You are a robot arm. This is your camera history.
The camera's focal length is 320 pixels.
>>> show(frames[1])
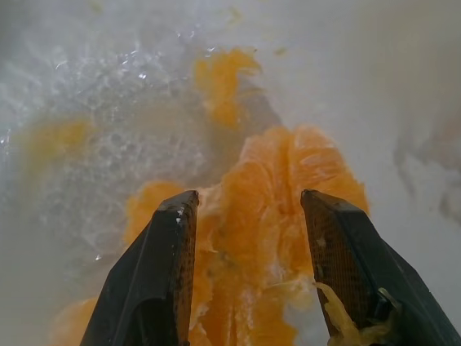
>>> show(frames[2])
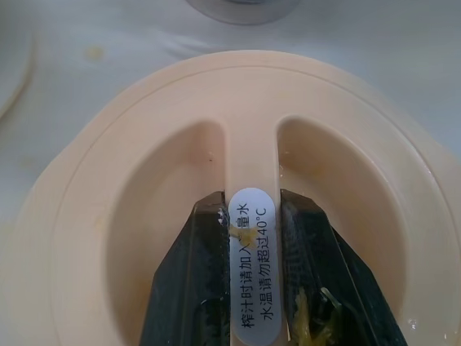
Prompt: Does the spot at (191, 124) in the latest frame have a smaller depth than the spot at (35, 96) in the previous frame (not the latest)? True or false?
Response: true

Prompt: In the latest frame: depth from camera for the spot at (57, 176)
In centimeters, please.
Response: 10 cm

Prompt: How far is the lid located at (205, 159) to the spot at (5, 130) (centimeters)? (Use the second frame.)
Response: 8 cm

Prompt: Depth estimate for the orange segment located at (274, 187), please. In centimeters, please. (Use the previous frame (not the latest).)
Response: 12 cm

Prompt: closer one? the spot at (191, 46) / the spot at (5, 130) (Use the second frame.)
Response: the spot at (5, 130)

